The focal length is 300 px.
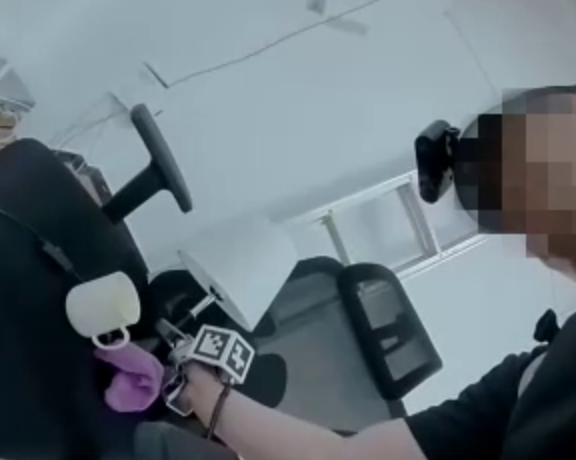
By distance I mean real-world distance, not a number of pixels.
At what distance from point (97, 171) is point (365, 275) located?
1.429 m

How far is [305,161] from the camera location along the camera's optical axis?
1468mm

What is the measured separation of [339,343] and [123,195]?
0.616 m

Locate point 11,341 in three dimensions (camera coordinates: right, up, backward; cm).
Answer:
(-29.2, -10.8, -21.7)

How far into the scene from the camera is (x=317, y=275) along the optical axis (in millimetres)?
854

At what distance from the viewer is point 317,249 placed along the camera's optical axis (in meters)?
1.384

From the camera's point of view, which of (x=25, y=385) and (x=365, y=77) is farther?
(x=365, y=77)

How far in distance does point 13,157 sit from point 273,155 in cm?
117.3

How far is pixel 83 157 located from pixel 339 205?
4.031 feet

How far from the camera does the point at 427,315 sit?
1.436m

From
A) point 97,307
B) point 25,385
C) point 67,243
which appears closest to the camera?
point 25,385

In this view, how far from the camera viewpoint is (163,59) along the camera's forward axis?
1.158m

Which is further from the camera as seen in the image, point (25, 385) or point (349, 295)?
point (349, 295)

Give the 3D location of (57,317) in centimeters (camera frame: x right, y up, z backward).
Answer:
(-30.0, -10.5, -30.9)

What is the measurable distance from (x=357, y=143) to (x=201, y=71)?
2.480 ft

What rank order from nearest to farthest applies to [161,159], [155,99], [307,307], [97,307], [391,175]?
[97,307] → [161,159] → [307,307] → [155,99] → [391,175]

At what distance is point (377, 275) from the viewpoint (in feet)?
2.779

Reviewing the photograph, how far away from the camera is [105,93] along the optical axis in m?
1.098

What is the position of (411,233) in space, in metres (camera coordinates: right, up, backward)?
(0.557, 0.001, -1.481)

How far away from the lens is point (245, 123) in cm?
143.2

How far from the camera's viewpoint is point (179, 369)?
448 millimetres

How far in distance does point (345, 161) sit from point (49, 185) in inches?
49.95

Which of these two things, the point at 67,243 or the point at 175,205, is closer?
the point at 67,243
